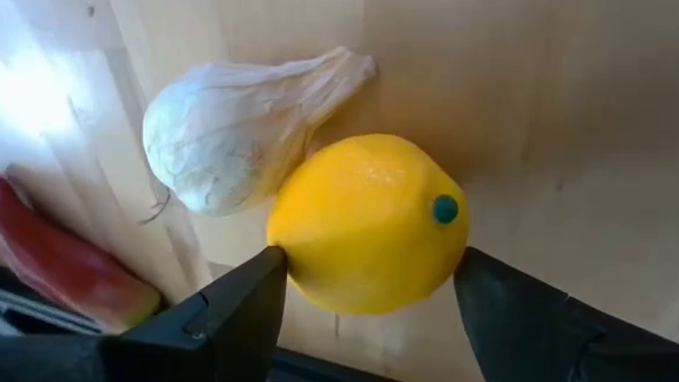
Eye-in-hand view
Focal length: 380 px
Would the surface at <496, 366> be more than 4 cm from the camera in this shot? Yes
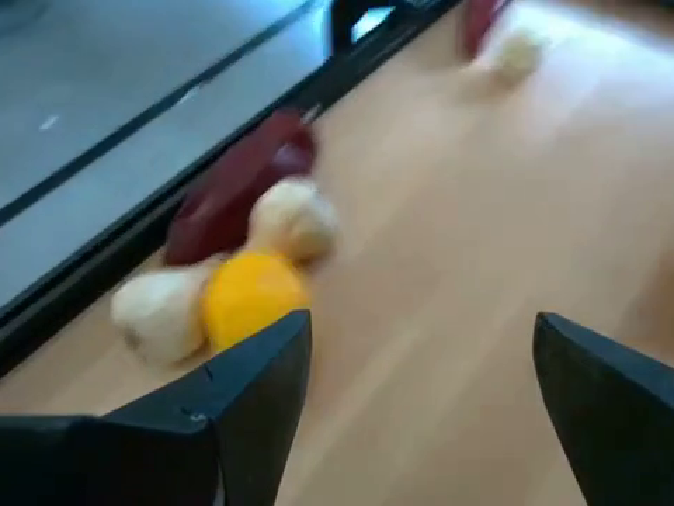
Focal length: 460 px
Would the surface at <128, 47> be more than 370 cm from the camera in this shot? No
